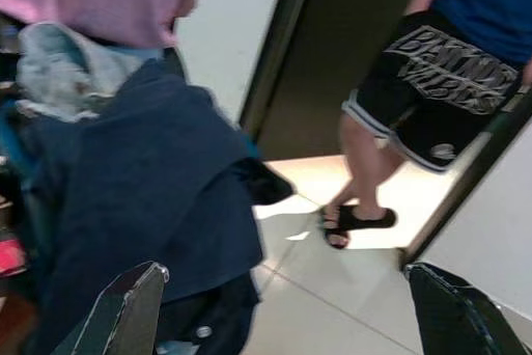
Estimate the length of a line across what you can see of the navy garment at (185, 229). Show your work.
Actual size: about 18.1 cm
Endpoints: (63, 204), (261, 246)
Size in pixels = sqrt((261 - 63)^2 + (246 - 204)^2) = 202 px
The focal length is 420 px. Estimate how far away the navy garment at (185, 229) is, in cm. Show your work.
Distance = focal length * actual size / size in pixels = 420 * 18.1 / 202 = 37.6 cm
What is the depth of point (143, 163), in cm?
34.7
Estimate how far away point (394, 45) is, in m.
1.07
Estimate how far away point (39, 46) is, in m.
0.51
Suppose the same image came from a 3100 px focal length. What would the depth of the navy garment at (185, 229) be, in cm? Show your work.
Distance = focal length * actual size / size in pixels = 3100 * 18.1 / 202 = 277.8 cm
